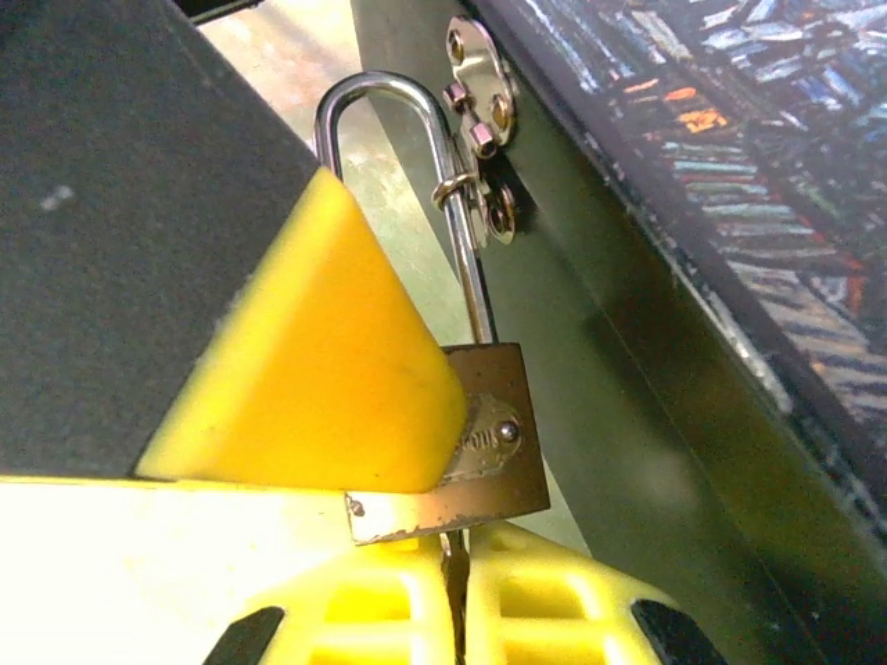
Determine how far the end effector tips are from the latch at pixel (481,90). Give it in cm.
7.7 cm

